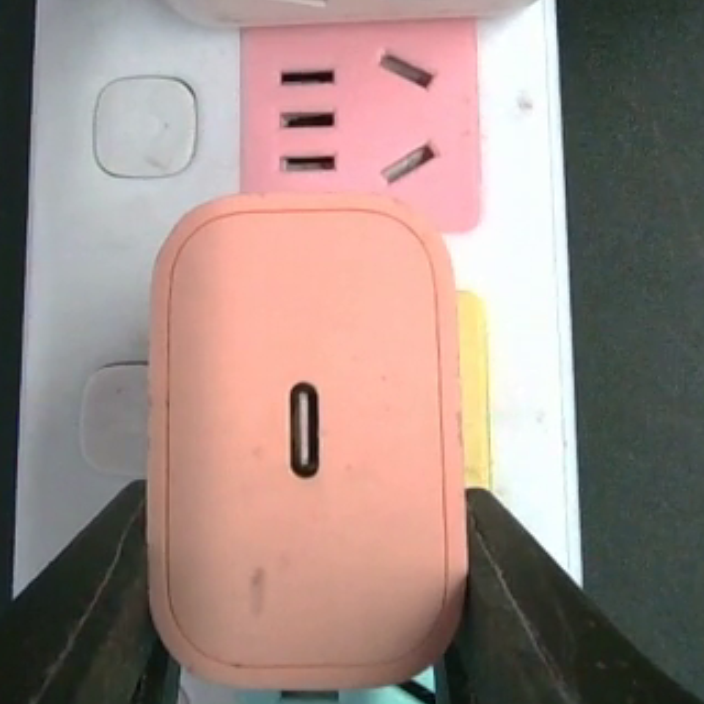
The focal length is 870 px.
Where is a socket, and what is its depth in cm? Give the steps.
Pixel: (361, 106)
Endpoints: (243, 126), (478, 126)
Size in the image = 478 - 243 = 235 px
Physical size ≈ 3.3 cm
Distance from the camera = focal length · physical size / size in the image = 870 · 3.3 / 235 = 12.2 cm
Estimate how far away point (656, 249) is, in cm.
14.4
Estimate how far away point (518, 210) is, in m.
0.118
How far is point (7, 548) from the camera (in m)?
0.149
